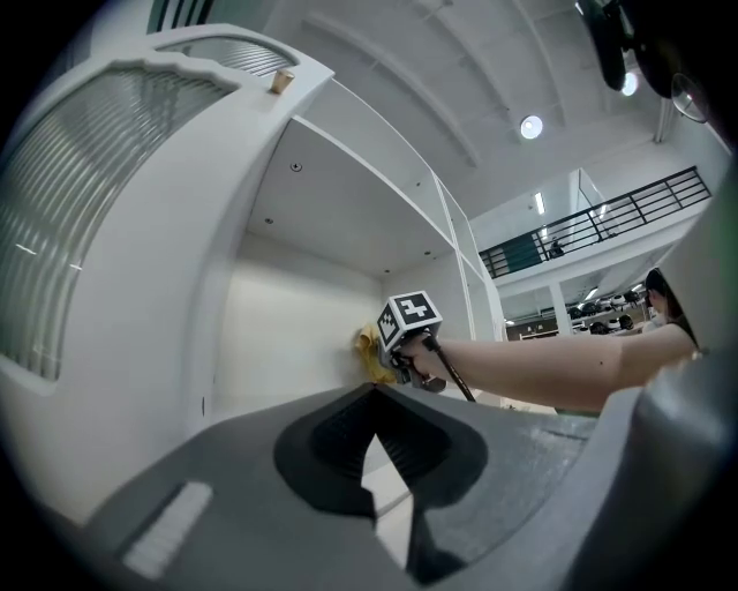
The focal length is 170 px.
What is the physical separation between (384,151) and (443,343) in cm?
52.1

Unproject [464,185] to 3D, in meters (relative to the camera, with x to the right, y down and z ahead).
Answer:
(1.944, -2.378, 3.042)

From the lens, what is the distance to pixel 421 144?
7.747 feet

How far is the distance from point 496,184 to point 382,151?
413.7cm

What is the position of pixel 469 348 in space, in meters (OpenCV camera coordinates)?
(0.128, 0.066, 0.205)

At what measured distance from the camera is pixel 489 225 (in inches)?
139.60

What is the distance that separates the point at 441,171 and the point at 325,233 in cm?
371.3

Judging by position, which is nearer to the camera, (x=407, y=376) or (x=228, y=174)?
(x=228, y=174)

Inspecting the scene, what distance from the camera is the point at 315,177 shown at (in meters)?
0.20

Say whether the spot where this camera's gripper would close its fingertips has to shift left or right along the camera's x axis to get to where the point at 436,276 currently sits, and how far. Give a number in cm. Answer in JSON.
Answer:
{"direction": "right", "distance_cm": 14.8}

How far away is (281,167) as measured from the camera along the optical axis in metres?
0.18

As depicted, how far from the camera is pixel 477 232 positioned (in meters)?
3.74

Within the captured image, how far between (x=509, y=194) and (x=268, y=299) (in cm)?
494.1

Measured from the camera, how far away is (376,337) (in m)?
0.40

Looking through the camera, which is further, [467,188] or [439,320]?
[467,188]

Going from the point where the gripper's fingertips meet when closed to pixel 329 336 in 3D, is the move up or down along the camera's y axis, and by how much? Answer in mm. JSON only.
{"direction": "down", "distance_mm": 33}

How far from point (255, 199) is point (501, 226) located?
4723 millimetres

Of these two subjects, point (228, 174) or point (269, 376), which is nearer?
point (228, 174)

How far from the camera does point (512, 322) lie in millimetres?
3869

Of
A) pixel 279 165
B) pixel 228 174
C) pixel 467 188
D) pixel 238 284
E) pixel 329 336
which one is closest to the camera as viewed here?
pixel 228 174

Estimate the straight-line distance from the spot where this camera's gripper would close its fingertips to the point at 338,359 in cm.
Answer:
29.0

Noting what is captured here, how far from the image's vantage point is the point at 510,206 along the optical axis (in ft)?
10.53

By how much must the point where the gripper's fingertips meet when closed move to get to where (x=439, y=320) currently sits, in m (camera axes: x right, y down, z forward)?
(0.092, -0.020, 0.135)

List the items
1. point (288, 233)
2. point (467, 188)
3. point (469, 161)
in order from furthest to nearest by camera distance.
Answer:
point (467, 188) > point (469, 161) > point (288, 233)

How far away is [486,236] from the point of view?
3.59 m

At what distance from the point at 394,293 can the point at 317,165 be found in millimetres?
368

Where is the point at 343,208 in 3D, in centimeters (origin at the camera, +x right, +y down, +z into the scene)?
(-4.7, -14.6, 26.2)
